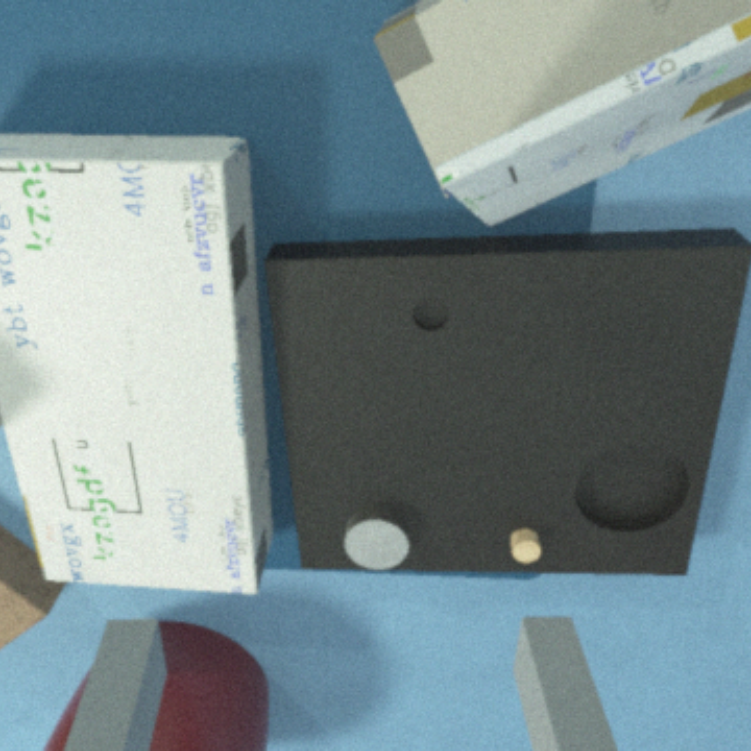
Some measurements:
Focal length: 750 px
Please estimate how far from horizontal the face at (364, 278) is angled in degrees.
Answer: roughly 0 degrees
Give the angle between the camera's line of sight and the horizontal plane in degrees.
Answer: roughly 61 degrees
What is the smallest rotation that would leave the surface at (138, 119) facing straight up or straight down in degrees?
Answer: roughly 0 degrees
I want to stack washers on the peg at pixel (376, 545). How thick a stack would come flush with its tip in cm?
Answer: roughly 1 centimetre
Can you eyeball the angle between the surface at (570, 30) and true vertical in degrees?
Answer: roughly 90 degrees
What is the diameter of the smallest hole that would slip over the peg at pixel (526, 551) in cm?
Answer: roughly 1 centimetre
